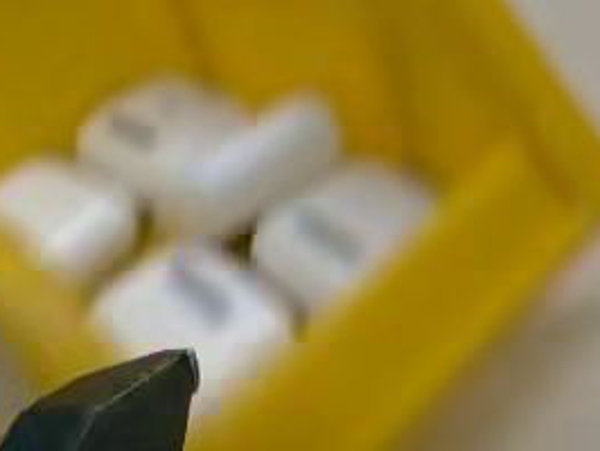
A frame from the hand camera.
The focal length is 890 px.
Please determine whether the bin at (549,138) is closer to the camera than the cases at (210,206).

Yes

